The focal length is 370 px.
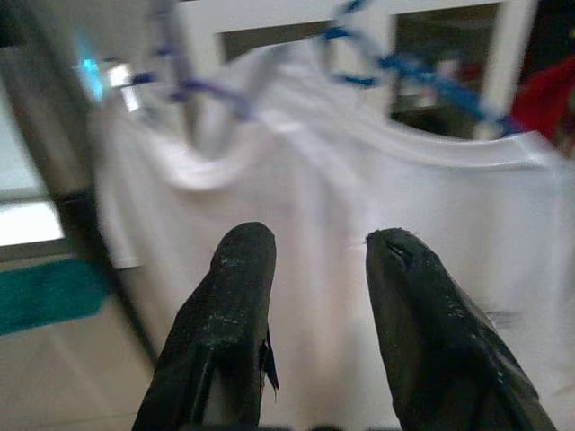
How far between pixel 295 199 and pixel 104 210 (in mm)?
220

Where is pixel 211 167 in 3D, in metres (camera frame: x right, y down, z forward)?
(-0.064, -0.037, 0.294)

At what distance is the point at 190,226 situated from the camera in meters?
0.365

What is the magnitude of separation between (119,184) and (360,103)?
0.853ft

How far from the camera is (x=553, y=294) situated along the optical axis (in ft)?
0.929

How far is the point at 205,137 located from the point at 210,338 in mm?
262

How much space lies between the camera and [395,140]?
282mm

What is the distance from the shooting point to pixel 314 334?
29.8 centimetres

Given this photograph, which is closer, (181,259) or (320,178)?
(320,178)

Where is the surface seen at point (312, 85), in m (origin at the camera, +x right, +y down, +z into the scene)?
(0.016, -0.101, 0.292)

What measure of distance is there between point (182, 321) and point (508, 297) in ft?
0.985

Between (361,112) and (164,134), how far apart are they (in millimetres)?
173

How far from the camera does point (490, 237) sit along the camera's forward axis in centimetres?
27.8

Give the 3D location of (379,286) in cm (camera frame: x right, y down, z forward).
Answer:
(2.0, 1.7, 8.7)

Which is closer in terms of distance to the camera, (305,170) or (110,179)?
(305,170)

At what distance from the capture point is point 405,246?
81 millimetres

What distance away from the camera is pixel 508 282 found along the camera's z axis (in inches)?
11.32

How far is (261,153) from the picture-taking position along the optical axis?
252mm

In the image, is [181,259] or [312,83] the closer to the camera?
[312,83]

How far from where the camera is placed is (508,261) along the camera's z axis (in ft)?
0.921

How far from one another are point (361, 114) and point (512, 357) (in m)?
0.247
